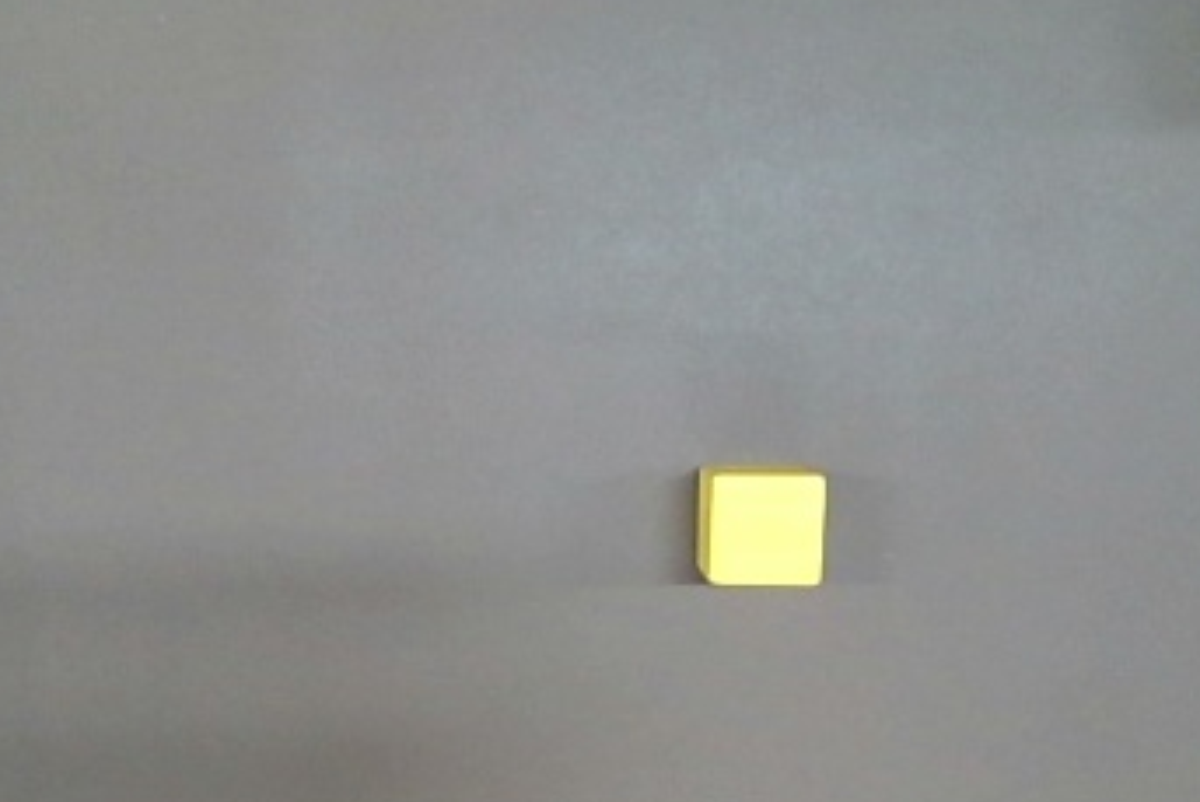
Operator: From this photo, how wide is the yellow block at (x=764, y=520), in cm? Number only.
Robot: 5.6
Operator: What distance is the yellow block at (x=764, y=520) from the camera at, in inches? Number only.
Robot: 23.6
